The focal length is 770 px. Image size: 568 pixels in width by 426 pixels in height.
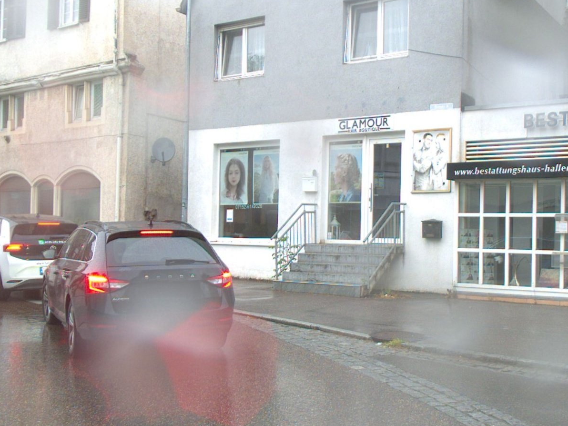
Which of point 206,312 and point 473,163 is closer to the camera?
point 206,312

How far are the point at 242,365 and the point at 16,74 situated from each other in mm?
19625

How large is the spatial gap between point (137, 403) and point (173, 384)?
1.85 ft

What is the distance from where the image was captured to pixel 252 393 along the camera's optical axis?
320 inches

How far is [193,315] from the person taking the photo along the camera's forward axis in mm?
8167

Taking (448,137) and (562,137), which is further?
(448,137)

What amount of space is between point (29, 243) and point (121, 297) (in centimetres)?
702

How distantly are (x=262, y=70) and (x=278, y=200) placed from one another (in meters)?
3.26

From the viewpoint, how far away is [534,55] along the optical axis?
2016cm

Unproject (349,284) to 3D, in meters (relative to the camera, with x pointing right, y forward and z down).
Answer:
(1.30, 15.18, 1.35)

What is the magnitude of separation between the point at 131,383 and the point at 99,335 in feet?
1.86

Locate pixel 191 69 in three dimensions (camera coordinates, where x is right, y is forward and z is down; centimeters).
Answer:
(-238, 2001, -353)

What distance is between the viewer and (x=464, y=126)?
15.7 metres

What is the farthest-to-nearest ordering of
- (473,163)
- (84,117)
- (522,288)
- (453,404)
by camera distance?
(84,117) > (473,163) > (522,288) > (453,404)

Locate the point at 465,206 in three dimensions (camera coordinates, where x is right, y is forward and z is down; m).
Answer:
(3.70, 15.61, -0.12)

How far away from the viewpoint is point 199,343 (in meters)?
8.15

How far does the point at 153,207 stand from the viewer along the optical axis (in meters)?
22.7

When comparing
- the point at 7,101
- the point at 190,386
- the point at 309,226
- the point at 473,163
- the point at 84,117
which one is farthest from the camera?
the point at 7,101

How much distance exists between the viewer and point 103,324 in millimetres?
7969

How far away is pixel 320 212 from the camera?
17655 millimetres

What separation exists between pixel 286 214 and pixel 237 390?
10332mm

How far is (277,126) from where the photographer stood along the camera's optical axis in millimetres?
18475
